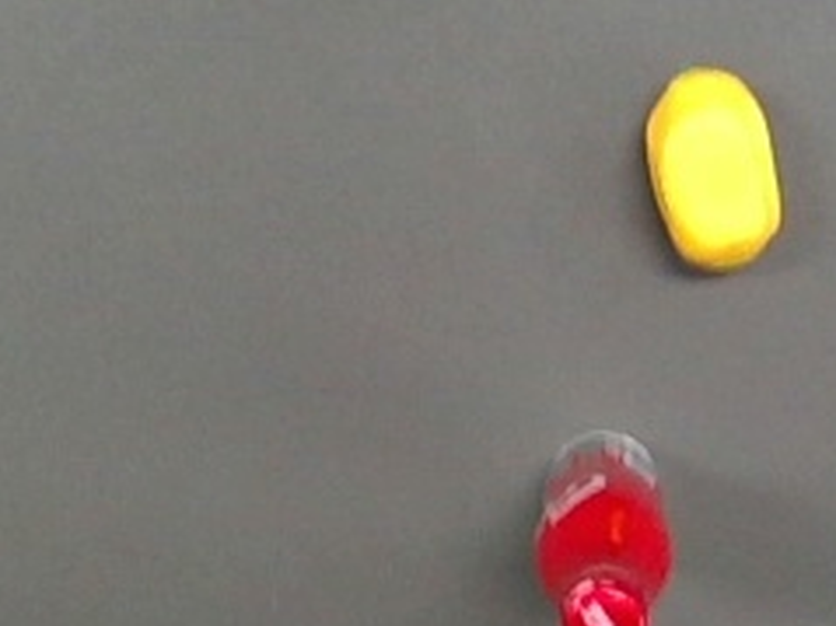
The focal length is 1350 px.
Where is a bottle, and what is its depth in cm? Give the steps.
Position in the image: (603, 533)
Opposite edges: (536, 547), (669, 547)
Size in pixels = 669 - 536 = 133 px
Actual size: about 4.9 cm
Distance = focal length * actual size / size in pixels = 1350 * 4.9 / 133 = 49.7 cm
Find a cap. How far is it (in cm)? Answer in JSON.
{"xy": [603, 617], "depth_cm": 43.4}
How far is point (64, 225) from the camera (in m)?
0.595
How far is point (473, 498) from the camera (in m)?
0.620
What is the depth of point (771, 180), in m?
0.558
